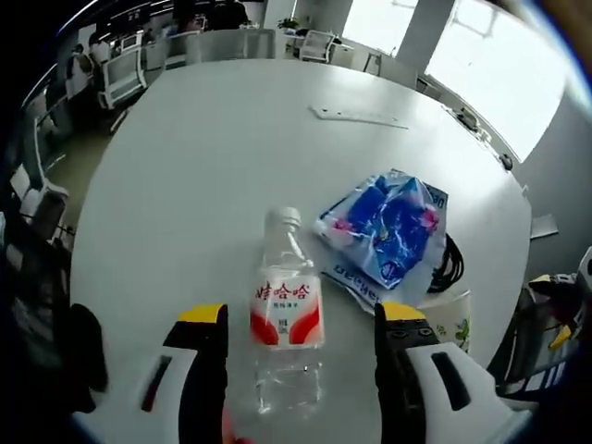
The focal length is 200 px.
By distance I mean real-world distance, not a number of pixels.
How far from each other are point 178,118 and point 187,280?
0.311m

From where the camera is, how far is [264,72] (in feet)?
1.591

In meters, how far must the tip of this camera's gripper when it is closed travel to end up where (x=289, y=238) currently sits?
0.045

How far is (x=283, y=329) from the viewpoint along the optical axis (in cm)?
10.4

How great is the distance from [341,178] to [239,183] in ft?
0.448

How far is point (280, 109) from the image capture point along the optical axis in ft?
1.125

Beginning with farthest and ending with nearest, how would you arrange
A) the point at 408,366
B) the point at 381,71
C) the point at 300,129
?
the point at 381,71, the point at 300,129, the point at 408,366

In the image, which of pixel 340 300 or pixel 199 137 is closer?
pixel 340 300

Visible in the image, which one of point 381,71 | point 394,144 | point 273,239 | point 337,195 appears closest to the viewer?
point 273,239

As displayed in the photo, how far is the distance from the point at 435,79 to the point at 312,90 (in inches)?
102.44

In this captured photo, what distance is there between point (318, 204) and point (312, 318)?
0.143 meters

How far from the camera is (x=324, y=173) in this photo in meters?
0.260

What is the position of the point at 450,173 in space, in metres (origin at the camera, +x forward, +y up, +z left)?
(0.368, 0.116, -0.361)

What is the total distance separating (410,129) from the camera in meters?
0.441

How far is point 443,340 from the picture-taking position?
0.383 feet

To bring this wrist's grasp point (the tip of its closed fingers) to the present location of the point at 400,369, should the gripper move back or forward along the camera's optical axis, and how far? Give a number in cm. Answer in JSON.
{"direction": "back", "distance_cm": 8.1}

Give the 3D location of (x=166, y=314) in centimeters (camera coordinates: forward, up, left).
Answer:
(13.0, -8.4, 12.2)

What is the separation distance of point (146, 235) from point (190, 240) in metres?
0.058

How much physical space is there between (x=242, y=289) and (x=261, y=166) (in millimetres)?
155

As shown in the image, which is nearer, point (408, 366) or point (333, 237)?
point (408, 366)

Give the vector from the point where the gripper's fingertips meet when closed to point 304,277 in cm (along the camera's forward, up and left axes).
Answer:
(0.1, 1.3, -0.4)

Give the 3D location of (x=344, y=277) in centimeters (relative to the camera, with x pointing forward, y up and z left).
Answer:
(16.2, -4.9, -3.7)

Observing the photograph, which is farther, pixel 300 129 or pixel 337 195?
pixel 300 129

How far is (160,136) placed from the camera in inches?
9.77

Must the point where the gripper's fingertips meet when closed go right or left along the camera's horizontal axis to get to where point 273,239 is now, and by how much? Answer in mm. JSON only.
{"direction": "left", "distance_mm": 19}

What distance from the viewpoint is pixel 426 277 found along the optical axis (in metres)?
0.172

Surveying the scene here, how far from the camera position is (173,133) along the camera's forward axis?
256 millimetres
